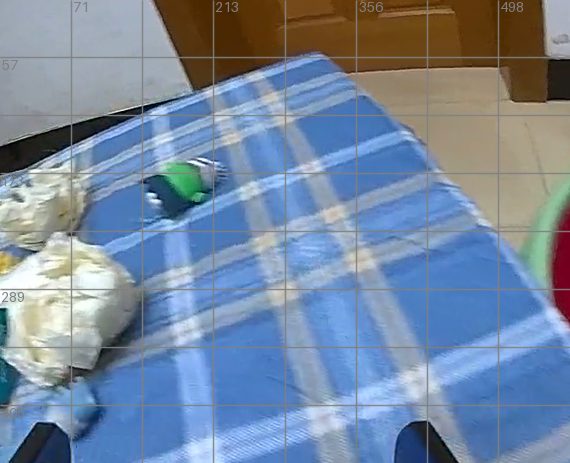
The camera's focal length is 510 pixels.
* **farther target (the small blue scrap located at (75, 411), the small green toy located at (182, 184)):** the small green toy
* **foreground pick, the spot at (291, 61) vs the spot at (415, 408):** the spot at (415, 408)
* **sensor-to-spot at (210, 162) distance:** 30.2 cm
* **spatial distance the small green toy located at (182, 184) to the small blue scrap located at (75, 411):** 14.5 cm
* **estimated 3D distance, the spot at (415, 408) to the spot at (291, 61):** 32.7 cm
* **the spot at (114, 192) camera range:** 33.8 cm
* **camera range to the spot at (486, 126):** 120.2 cm
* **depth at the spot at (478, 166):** 110.8 cm
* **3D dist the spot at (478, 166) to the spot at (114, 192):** 96.2 cm
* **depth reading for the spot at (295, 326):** 21.2 cm
